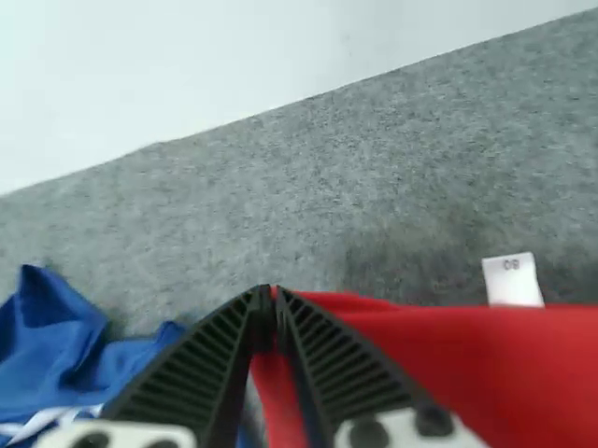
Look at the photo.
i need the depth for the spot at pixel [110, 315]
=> 27 centimeters.
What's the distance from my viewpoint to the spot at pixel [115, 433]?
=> 7 centimeters.
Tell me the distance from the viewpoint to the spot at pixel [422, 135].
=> 28 centimeters.
